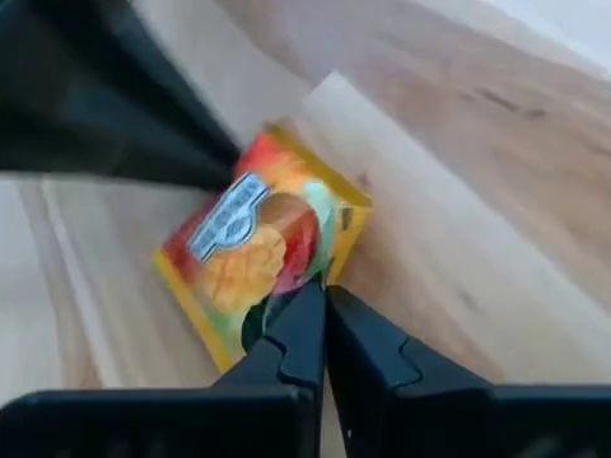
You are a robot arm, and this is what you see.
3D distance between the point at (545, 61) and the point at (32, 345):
20.7cm
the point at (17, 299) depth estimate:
18.0cm
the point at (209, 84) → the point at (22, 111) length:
8.8cm
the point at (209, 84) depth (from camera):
17.0cm
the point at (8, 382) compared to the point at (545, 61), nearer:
the point at (545, 61)
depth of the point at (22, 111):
9.2cm
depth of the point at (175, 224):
15.2cm
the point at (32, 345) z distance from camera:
16.6cm
